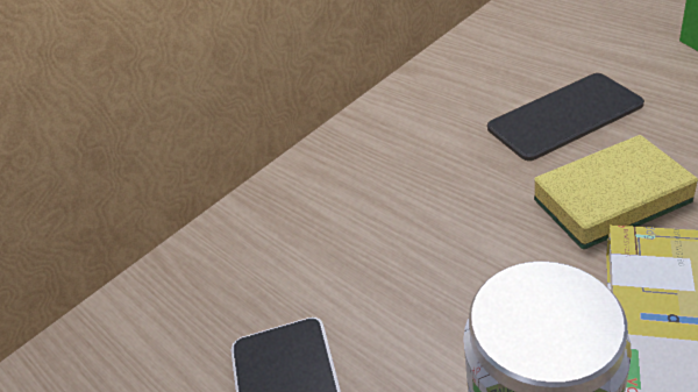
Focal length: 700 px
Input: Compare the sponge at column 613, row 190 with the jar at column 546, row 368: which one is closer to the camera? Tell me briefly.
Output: Closer: the jar
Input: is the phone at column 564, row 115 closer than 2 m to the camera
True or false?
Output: True.
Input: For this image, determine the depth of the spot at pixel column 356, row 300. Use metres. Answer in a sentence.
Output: That's 0.580 m.
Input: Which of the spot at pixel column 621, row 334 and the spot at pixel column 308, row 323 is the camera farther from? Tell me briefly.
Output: The spot at pixel column 308, row 323, I'd say.
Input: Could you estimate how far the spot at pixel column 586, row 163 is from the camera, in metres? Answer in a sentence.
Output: It's 0.617 m away.
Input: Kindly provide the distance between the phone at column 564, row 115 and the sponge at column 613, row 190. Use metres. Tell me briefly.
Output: Estimated: 0.137 m.
